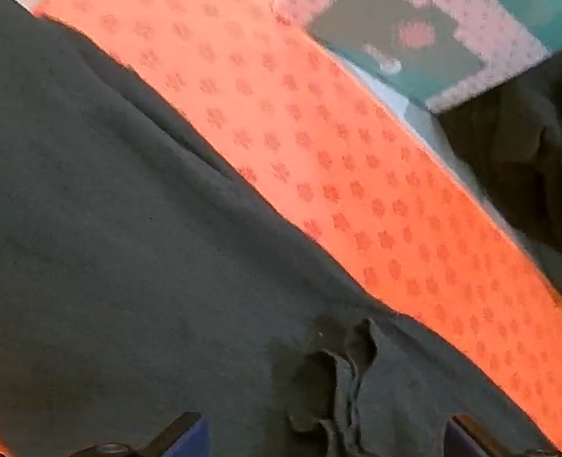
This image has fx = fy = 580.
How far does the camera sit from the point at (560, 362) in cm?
Somewhere near 42.3 cm.
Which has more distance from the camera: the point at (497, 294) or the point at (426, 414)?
The point at (497, 294) is further.
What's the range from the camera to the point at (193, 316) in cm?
It's 23.2 cm away.
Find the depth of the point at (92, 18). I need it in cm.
26.0 cm, roughly.
